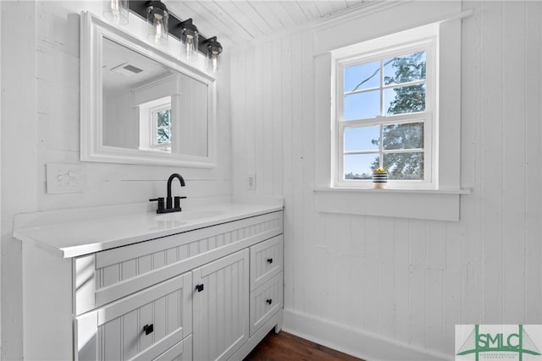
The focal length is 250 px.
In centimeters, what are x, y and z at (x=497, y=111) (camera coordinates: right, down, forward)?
(119, -36, 132)

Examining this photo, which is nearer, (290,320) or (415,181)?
(415,181)

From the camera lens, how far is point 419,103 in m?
1.60

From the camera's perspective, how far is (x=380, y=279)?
1609mm

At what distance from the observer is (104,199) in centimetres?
131

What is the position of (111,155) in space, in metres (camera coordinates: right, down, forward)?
(-0.84, -0.13, 1.32)

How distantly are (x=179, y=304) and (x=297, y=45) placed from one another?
1.84 m

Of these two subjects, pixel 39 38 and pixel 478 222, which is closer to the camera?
pixel 39 38

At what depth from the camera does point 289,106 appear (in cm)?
191

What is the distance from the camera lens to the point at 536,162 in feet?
4.09

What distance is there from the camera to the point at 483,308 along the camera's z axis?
1.37m

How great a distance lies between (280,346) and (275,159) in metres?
1.32

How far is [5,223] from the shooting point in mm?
1015

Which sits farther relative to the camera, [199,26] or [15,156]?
[199,26]

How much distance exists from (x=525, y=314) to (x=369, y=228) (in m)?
0.83

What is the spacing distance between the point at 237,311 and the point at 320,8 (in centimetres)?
199

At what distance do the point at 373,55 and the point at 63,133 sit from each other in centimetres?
187

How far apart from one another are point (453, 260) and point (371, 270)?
1.49ft

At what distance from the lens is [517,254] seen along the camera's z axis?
129 cm

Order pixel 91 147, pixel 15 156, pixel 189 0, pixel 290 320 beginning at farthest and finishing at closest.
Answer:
pixel 290 320
pixel 189 0
pixel 91 147
pixel 15 156

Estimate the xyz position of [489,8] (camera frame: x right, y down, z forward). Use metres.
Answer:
(1.16, -0.91, 1.34)

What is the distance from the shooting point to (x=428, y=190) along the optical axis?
1.44m

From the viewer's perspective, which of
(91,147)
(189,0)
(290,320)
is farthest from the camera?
(290,320)
